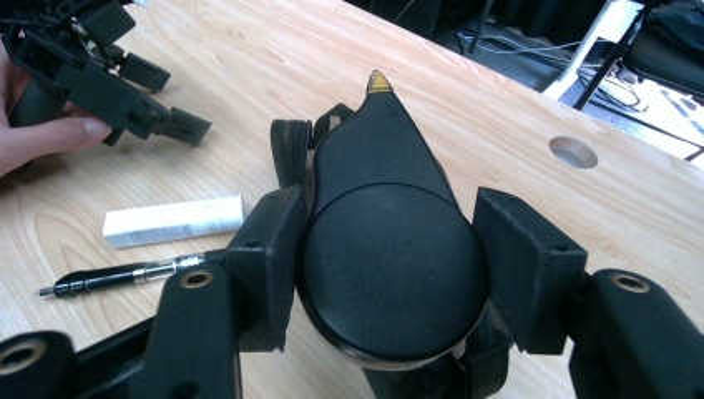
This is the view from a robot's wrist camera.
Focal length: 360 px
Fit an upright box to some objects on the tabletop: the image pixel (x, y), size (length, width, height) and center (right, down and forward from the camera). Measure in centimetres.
- small white box: [151, 225], [8.6, 2.0, 2.5], [-11.9, 1.8, 24.8] cm

